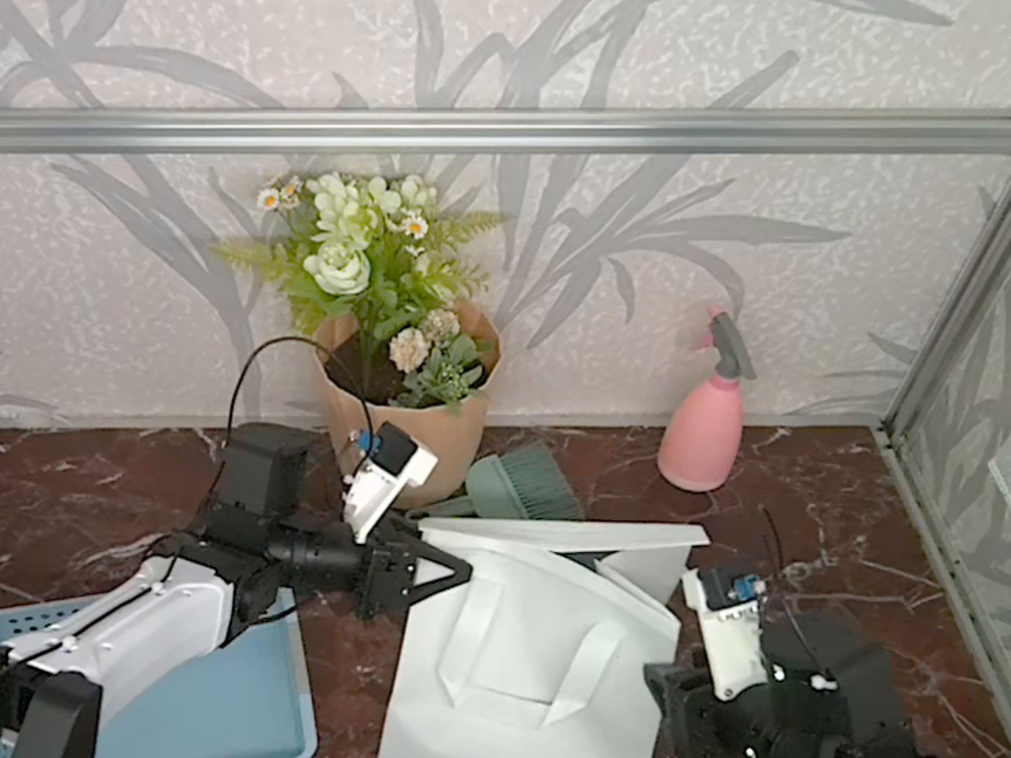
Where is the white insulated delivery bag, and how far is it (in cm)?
(526, 673), 86.7 cm
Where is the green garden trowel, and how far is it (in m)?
(528, 481), 1.160 m
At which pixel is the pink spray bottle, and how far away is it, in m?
(701, 451), 1.146 m
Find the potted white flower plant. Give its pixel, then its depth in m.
(381, 269), 0.943 m
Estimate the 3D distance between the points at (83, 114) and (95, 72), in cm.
4.2
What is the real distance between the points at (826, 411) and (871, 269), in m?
0.22
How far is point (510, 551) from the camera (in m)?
0.82
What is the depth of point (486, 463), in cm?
118.2
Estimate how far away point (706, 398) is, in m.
1.09
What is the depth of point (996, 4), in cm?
90.1
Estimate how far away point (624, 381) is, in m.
1.24
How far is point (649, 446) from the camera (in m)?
1.22
